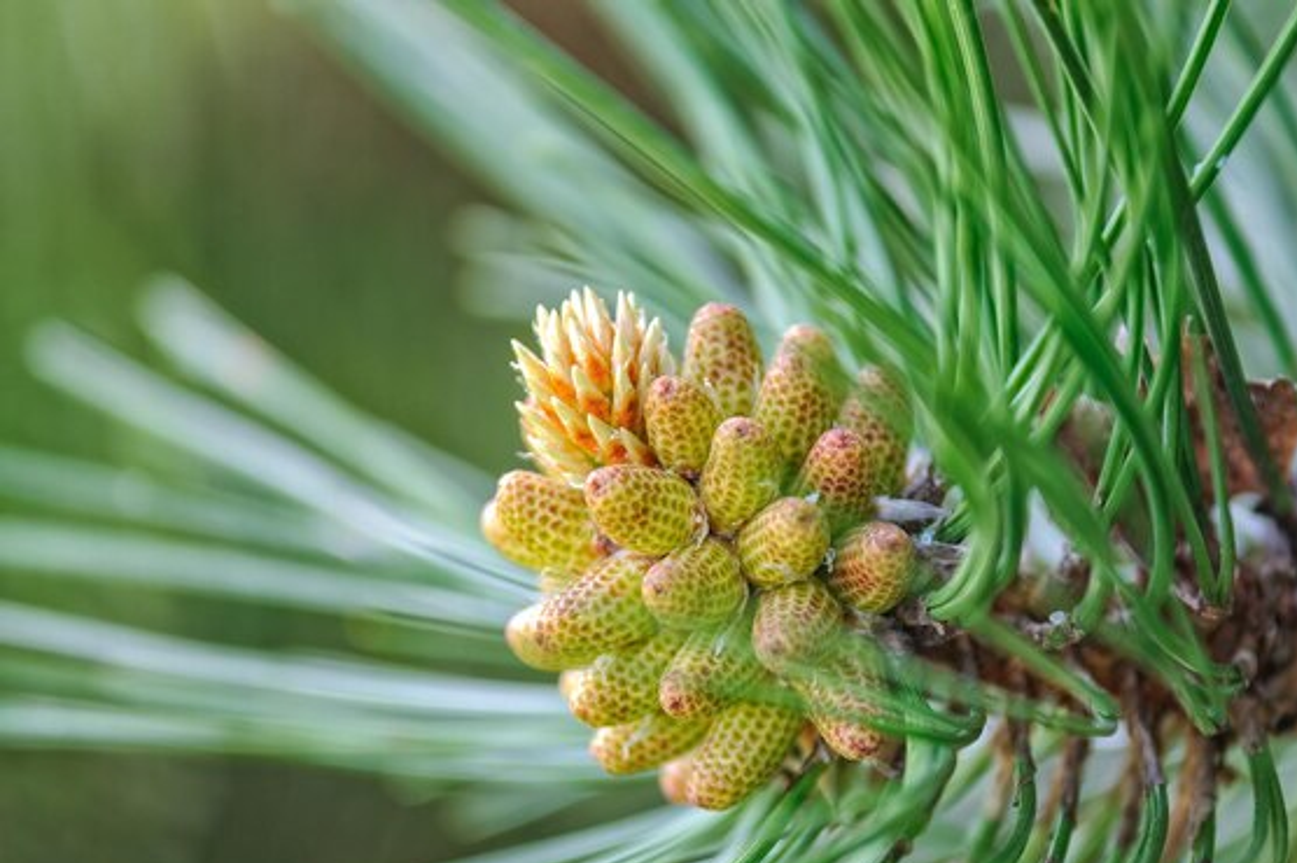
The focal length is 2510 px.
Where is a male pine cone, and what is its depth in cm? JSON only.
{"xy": [707, 542], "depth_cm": 19.7}
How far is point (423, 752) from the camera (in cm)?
24.2
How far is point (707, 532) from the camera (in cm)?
19.9
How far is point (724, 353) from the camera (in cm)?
20.2
